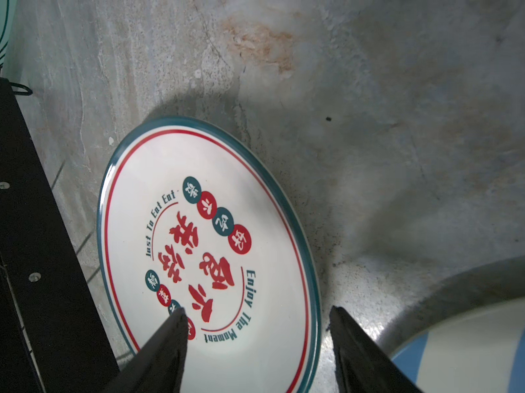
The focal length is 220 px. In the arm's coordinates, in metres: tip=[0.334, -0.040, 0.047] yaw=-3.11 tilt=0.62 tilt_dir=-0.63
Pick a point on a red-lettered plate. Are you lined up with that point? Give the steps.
Red-lettered plate: pixel (207, 245)
Going straight down, the gripper lands at: (282, 289)
Offset right in the picture: about -0.058 m
Offset up in the picture: about 0.012 m
Picture right, in the arm's axes = (cos(yaw), sin(yaw)) = (cos(-3.11), sin(-3.11)) = (-1.000, -0.032)
Picture up, in the arm's axes = (-sin(yaw), cos(yaw)) = (0.032, -1.000)
Move = offset right * picture right + offset up * picture up = -0.058 * (-1.000, -0.032) + 0.012 * (0.032, -1.000) = (0.058, -0.010) m
New position = tip + move = (0.334, -0.040) + (0.058, -0.010) = (0.392, -0.050) m
Distance to move = sqrt(0.058^2 + (-0.010)^2) = 0.059 m
Lined up (within 0.02 m)? 0.059 >= 0.02, so no
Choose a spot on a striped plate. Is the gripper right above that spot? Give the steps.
Striped plate: pixel (493, 344)
Going straight down, the gripper lands at: (282, 289)
Offset right in the picture: about 0.084 m
Offset up in the picture: about -0.002 m
Picture right, in the arm's axes = (cos(yaw), sin(yaw)) = (cos(-3.11), sin(-3.11)) = (-1.000, -0.032)
Picture up, in the arm's axes = (-sin(yaw), cos(yaw)) = (0.032, -1.000)
Move = offset right * picture right + offset up * picture up = 0.084 * (-1.000, -0.032) + (-0.002) * (0.032, -1.000) = (-0.084, -0.001) m
New position = tip + move = (0.334, -0.040) + (-0.084, -0.001) = (0.250, -0.041) m
Distance to move = sqrt((-0.084)^2 + (-0.001)^2) = 0.084 m
Lined up (within 0.02 m)? 0.084 >= 0.02, so no
